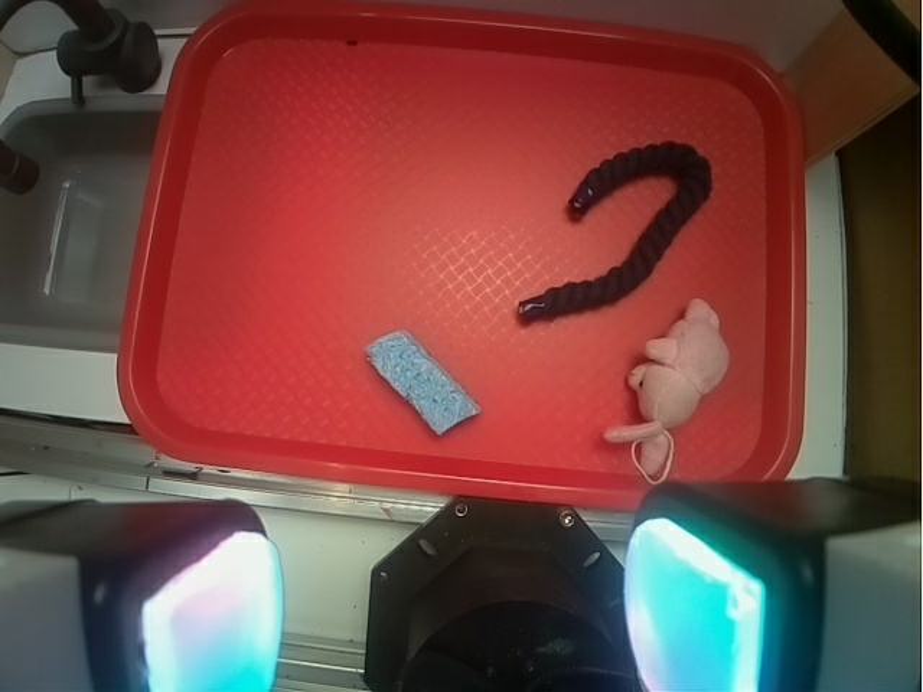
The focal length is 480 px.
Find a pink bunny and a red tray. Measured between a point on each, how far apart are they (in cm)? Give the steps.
Pink bunny: pixel (674, 376), depth ≈ 26.0 cm
Red tray: pixel (260, 143), depth ≈ 31.0 cm
Gap across the image ≈ 29.2 cm
Depth gap = 31.0 − 26.0 = 5.0 cm
Straight-line distance = √(gap across the image² + depth gap²) = √(29.2² + 5.0²) = 29.6 cm
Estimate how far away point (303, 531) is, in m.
0.288
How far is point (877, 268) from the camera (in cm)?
27.7
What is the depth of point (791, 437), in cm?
27.1
